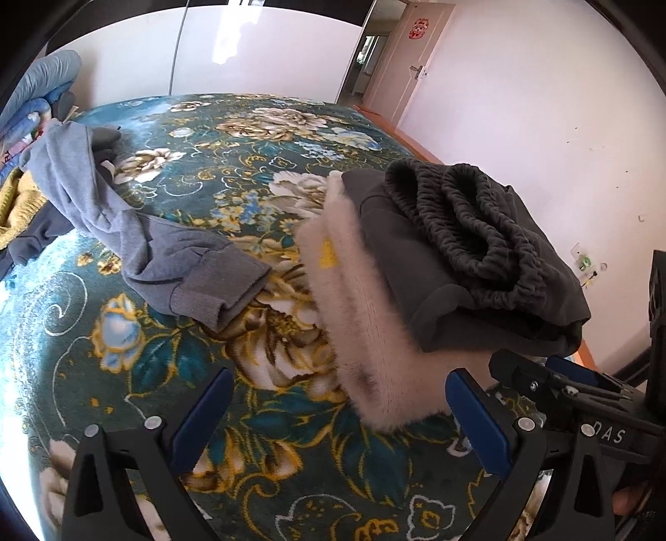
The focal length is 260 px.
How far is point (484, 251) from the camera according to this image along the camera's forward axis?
4.89 inches

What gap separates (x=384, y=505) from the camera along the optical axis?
0.518ft

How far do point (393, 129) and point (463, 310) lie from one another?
3.656ft

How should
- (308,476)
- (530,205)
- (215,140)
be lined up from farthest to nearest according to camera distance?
(530,205) > (215,140) > (308,476)

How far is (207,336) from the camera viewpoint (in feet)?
0.698

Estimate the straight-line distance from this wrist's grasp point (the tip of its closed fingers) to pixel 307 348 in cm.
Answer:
11.1

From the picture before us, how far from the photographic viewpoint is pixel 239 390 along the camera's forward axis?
7.64 inches

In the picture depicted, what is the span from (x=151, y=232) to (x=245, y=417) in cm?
24.4

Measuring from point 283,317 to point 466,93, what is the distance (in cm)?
241.3

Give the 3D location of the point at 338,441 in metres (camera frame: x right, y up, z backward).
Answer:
(0.001, -0.123, -0.189)

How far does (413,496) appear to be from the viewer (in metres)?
0.167

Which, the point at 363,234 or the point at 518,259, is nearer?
the point at 518,259

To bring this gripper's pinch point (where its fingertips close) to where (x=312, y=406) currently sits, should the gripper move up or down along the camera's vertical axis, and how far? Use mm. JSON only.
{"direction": "down", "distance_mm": 61}

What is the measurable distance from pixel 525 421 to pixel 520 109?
214.9cm

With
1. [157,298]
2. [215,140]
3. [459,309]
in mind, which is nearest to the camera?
[459,309]

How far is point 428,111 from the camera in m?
1.878

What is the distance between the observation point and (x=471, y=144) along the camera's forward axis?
1597 mm

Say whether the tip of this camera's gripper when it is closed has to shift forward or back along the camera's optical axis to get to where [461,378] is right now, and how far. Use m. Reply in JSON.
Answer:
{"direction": "back", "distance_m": 0.033}

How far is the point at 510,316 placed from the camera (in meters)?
0.147

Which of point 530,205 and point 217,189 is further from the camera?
point 530,205

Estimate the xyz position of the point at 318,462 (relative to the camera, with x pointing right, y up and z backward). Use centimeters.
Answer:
(-1.5, -13.5, -17.3)

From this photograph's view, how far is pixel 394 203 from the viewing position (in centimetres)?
17.0

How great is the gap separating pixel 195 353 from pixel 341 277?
145 millimetres

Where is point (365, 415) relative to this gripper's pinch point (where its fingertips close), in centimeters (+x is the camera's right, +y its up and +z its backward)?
(1.8, -4.2, -1.7)

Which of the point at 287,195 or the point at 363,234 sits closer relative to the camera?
the point at 363,234

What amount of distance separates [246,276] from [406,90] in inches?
113.80

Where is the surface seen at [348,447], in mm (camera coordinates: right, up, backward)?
(10, -129, -187)
